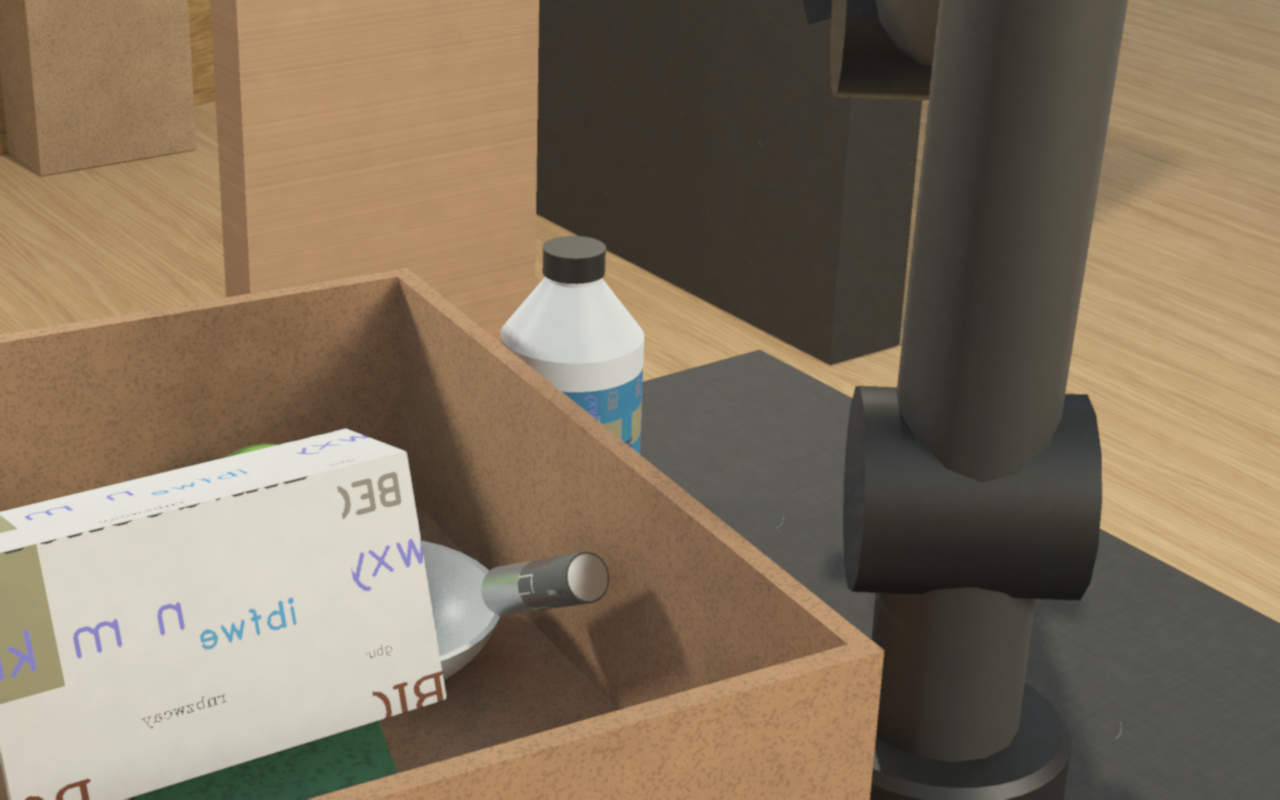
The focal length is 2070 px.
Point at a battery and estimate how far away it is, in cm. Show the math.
Position in the image: (545, 584)
Edge pixels: (541, 559), (548, 608)
Size in pixels = sqrt((548 - 541)**2 + (608 - 559)**2) = 49 px
True size ~ 2.0 cm
Distance from the camera = focal length * true size / size in pixels = 2070 * 2.0 / 49 = 84.5 cm
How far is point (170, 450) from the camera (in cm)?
98.7
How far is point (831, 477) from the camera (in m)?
1.098
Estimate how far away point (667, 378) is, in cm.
120.8
